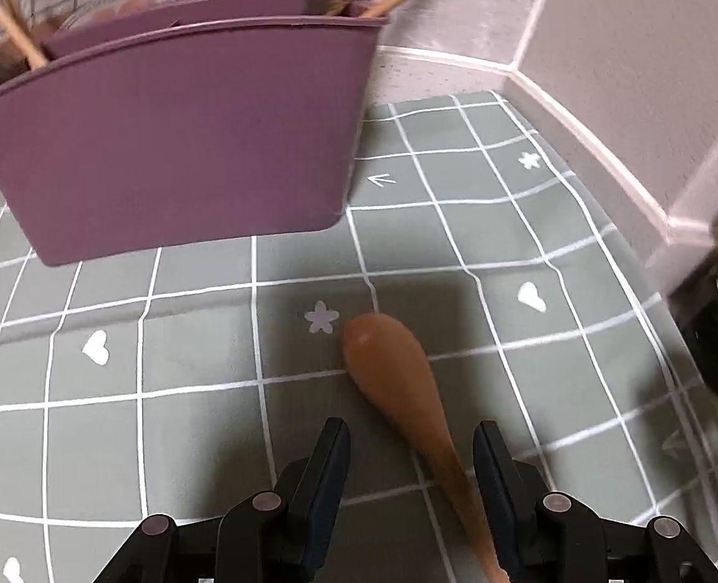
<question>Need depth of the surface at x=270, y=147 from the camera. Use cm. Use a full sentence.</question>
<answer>In this image, the depth of the surface at x=270, y=147 is roughly 14.5 cm.</answer>
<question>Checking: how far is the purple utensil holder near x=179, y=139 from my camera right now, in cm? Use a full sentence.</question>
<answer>The purple utensil holder near x=179, y=139 sits 13.1 cm from the camera.</answer>
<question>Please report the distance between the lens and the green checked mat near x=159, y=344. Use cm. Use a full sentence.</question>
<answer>Measured from the camera, the green checked mat near x=159, y=344 is 13.7 cm away.</answer>
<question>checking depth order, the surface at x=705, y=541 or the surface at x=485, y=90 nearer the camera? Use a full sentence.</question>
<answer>Of the two, the surface at x=705, y=541 and the surface at x=485, y=90, the one nearest the camera is the surface at x=705, y=541.</answer>
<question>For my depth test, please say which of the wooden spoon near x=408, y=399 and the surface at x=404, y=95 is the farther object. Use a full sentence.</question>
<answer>Between the wooden spoon near x=408, y=399 and the surface at x=404, y=95, the object deeper in the scene is the surface at x=404, y=95.</answer>
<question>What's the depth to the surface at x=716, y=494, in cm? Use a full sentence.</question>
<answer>Judging by eye, the surface at x=716, y=494 is 10.2 cm from the camera.</answer>
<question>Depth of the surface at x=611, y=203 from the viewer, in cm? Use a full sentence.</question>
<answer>In this image, the depth of the surface at x=611, y=203 is roughly 18.0 cm.</answer>
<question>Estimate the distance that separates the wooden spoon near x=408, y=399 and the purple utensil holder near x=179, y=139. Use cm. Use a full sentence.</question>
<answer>In the real scene, the wooden spoon near x=408, y=399 and the purple utensil holder near x=179, y=139 are separated by 13.1 cm, point to point.</answer>
